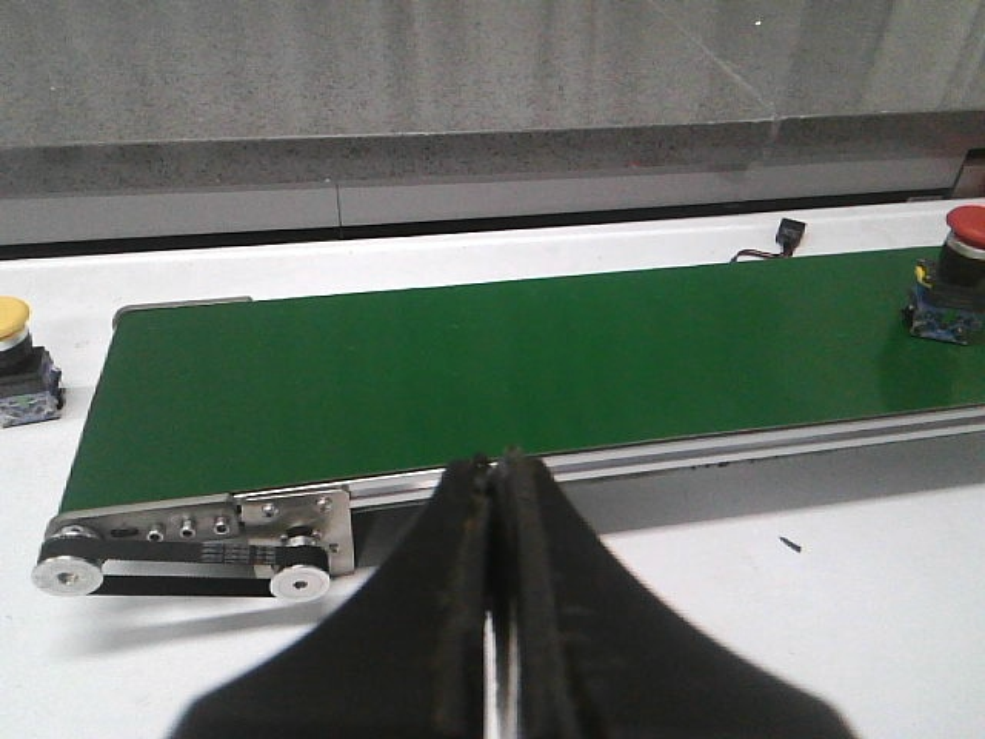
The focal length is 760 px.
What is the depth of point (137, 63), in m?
0.686
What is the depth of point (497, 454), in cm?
37.8
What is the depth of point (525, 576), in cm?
8.1
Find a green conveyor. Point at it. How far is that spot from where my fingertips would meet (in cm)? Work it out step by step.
Where the fingertips would meet: at (491, 554), depth ≈ 11.6 cm
Green conveyor: at (271, 393), depth ≈ 40.6 cm
Forward = object depth - fingertip depth = 40.6 - 11.6 = 29.0 cm
Right of the fingertips ≈ -11.8 cm
Down from the fingertips ≈ -0.4 cm
Distance = √(forward² + right² + down²) = √(29.0² + (-11.8)² + (-0.4)²) = 31.3 cm
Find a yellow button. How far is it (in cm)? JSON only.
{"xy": [16, 311], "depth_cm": 44.4}
